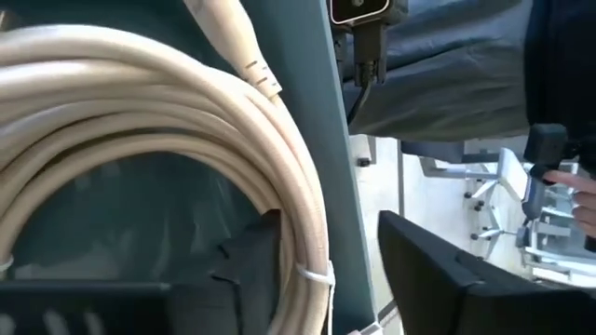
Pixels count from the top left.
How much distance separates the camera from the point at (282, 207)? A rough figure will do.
about 0.12 metres
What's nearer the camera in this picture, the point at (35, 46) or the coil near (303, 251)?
the point at (35, 46)
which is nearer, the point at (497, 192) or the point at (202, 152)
the point at (202, 152)
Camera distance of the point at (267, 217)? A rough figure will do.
about 0.10 metres
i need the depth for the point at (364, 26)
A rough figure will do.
about 0.19 metres
